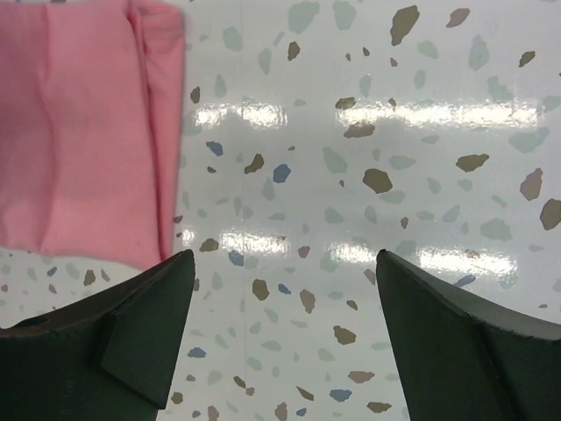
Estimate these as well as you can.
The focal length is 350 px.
The spot at pixel <393, 177> has a depth from the camera of 10 in.
distance from the spot at pixel <415, 314> to the spot at pixel <393, 177> is roughly 6 in
The estimated depth of the spot at pixel <216, 152> from the camera is 11 in.
